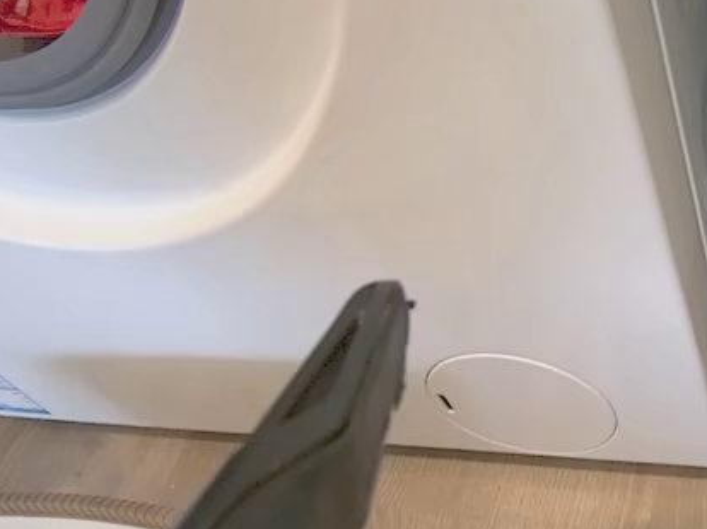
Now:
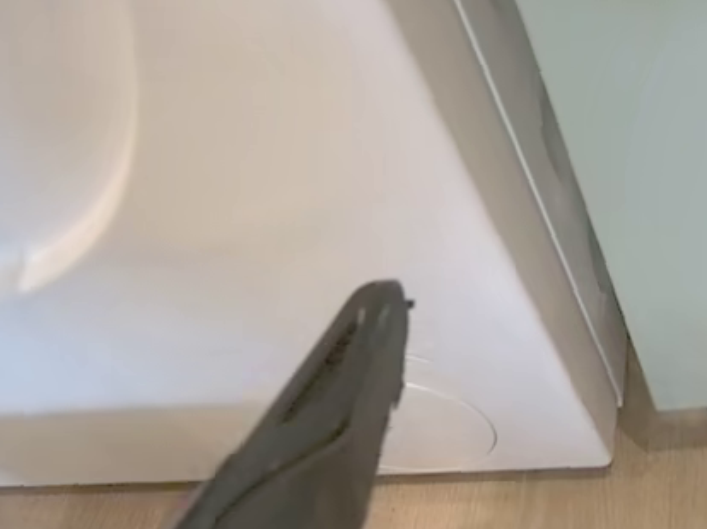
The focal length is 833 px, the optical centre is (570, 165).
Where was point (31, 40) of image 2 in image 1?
out of view
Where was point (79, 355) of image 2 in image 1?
[224, 304]
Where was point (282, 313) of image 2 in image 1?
[430, 280]
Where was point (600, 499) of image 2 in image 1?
out of view
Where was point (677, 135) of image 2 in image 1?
out of view
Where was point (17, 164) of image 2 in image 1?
[199, 113]
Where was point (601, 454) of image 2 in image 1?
out of view
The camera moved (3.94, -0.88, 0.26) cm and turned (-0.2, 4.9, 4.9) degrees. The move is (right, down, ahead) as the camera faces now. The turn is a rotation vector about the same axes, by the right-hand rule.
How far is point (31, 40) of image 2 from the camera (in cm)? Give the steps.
Match in image 1: out of view, so can't triangulate
Depth by eye ≈ 30.4 cm
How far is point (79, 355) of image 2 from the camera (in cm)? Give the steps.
Match in image 1: (224, 304)
Lens distortion: too large to triangulate
Depth by eye ≈ 44.3 cm
